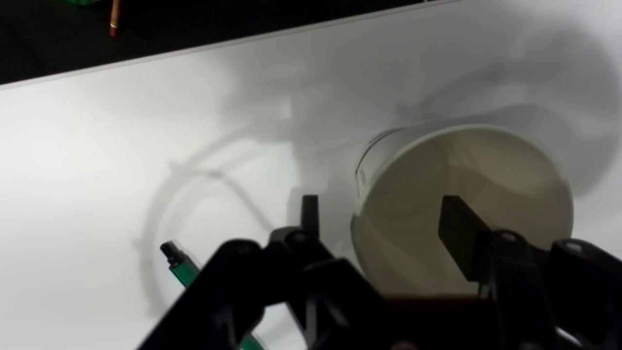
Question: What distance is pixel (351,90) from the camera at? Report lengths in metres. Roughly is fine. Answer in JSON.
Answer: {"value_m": 0.23}

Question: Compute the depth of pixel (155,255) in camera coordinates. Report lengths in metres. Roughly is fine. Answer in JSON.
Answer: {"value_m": 0.26}

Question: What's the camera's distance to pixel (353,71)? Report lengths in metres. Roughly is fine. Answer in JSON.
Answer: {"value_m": 0.23}

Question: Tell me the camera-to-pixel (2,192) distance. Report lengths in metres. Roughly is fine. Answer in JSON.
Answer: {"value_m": 0.24}

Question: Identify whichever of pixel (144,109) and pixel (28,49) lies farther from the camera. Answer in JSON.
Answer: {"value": "pixel (28,49)"}

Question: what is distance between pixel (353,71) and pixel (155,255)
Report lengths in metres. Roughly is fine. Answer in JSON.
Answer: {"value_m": 0.19}

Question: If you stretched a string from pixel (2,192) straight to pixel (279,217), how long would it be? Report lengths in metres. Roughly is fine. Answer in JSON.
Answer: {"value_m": 0.19}

